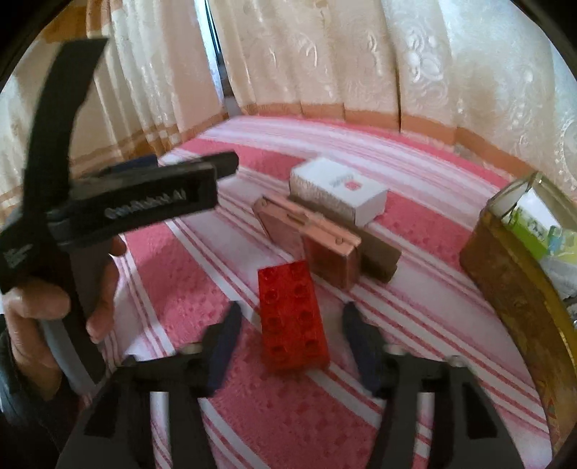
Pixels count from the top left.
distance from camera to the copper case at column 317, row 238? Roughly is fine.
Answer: About 11 centimetres from the camera.
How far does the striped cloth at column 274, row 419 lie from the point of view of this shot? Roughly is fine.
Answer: Roughly 9 centimetres.
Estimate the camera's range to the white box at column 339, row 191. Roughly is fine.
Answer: 16 centimetres.
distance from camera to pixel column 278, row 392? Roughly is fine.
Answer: Estimated at 10 centimetres.
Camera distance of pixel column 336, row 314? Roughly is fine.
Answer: Its depth is about 13 centimetres.
